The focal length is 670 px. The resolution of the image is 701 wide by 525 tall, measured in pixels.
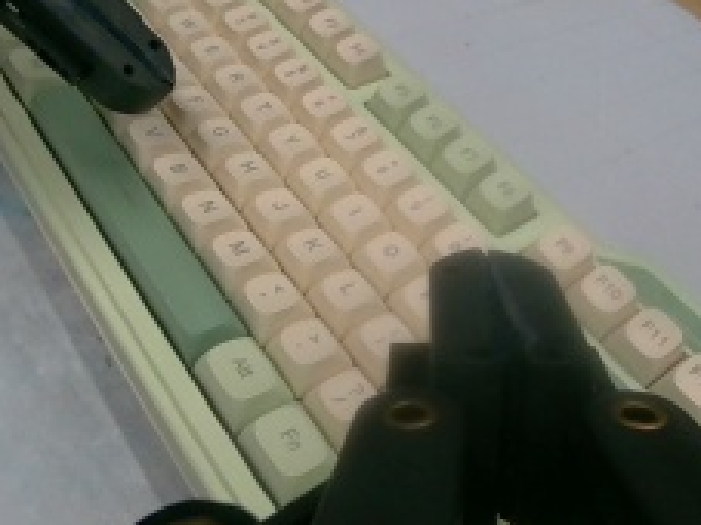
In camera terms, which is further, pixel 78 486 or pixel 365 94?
pixel 365 94

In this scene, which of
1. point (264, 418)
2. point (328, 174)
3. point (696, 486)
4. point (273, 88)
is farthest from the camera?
point (273, 88)

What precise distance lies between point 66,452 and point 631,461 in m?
0.163

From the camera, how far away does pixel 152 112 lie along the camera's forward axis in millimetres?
237

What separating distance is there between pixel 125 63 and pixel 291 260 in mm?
71

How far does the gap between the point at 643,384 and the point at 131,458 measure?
0.143m

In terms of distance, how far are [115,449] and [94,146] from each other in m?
0.096

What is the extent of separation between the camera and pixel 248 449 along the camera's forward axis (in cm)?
16.6

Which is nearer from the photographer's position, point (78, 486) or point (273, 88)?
point (78, 486)

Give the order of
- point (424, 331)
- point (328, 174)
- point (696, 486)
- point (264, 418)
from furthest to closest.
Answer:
point (328, 174), point (424, 331), point (264, 418), point (696, 486)

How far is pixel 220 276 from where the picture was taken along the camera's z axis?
0.197m

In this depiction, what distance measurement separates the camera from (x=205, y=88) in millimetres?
254

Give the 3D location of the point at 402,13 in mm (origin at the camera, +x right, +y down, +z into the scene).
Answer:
(29, -131, 357)

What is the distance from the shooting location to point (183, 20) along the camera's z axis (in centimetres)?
26.9

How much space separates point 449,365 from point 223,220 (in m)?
0.137

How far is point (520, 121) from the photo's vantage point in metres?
0.309

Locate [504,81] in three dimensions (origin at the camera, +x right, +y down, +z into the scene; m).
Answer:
(0.077, -0.089, 0.329)

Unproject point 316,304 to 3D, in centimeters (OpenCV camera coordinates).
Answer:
(-0.9, 1.2, 19.4)

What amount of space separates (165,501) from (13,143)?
12.9 cm

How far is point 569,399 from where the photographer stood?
76 mm

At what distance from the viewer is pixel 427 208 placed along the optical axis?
212mm

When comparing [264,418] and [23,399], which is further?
[23,399]

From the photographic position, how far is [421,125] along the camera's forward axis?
23.6 cm
